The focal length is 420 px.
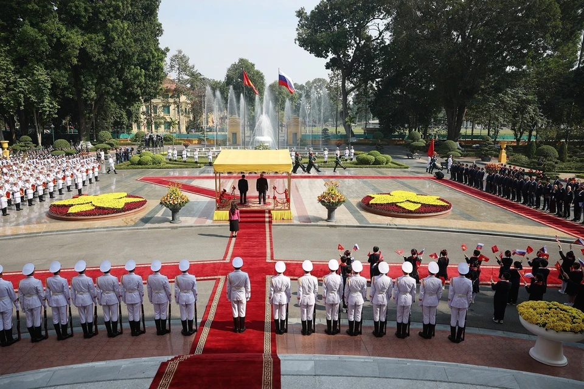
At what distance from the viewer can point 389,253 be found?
13414 millimetres

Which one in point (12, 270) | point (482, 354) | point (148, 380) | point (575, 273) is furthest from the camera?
point (12, 270)

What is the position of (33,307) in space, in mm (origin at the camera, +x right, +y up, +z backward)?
(-4843, -2111, -7832)

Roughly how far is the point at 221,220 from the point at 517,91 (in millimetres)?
38600

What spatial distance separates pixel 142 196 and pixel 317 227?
10.4 m

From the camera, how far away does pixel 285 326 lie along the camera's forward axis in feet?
27.2

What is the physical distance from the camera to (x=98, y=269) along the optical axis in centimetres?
1166

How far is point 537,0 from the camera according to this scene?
124 feet

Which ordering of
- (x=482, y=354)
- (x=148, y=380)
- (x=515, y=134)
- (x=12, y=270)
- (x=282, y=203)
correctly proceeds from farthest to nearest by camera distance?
(x=515, y=134) → (x=282, y=203) → (x=12, y=270) → (x=482, y=354) → (x=148, y=380)

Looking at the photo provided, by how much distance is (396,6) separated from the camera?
165ft

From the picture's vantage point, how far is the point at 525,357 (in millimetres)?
7332

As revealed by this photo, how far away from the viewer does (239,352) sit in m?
7.39

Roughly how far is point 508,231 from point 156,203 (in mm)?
15564

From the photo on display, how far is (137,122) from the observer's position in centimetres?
6469

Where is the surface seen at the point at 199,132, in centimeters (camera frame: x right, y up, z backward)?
(-1755, 1175, -7969)

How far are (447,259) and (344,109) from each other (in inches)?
2069

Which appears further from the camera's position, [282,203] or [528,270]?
[282,203]

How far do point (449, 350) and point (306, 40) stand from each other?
5453cm

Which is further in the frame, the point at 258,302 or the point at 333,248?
the point at 333,248

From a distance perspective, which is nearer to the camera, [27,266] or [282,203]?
[27,266]

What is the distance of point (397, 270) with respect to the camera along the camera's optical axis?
38.7 ft

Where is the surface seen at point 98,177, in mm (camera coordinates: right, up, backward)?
(-13280, 1192, -28781)

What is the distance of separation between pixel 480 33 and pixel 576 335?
39.7 meters
